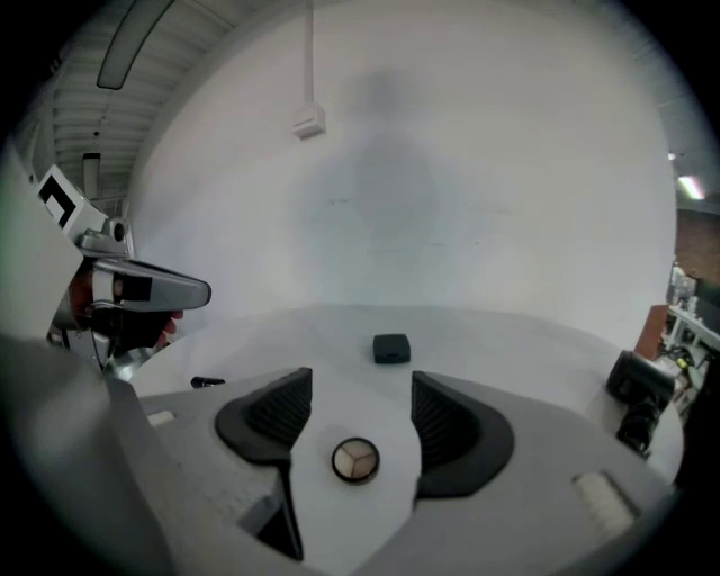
- depth from camera for the spot at x=226, y=156
Reply in plain English.
- The spot at x=226, y=156 sits 48.3 centimeters from the camera.
- How far is the spot at x=203, y=296 from where the picture was taken? Reply in plain English.
- In this image, the depth of the spot at x=203, y=296 is roughly 12.7 centimeters.
- The spot at x=255, y=251 and the spot at x=421, y=161: which is further from the camera? Reply in plain English.
- Seen from the camera, of the spot at x=255, y=251 and the spot at x=421, y=161 the further one is the spot at x=255, y=251.
- Say whether the spot at x=287, y=231 sits closer to the lens than the spot at x=404, y=177 does.
- No.
- Calculate the distance from the spot at x=241, y=176 to the spot at x=226, y=156. Reply in plain English.
- The Euclidean distance from the spot at x=241, y=176 to the spot at x=226, y=156 measures 15.0 centimeters.
- I want to know how far the spot at x=241, y=176 is from the camera. Reply in plain English.
- In camera coordinates, the spot at x=241, y=176 has a depth of 49.6 centimeters.
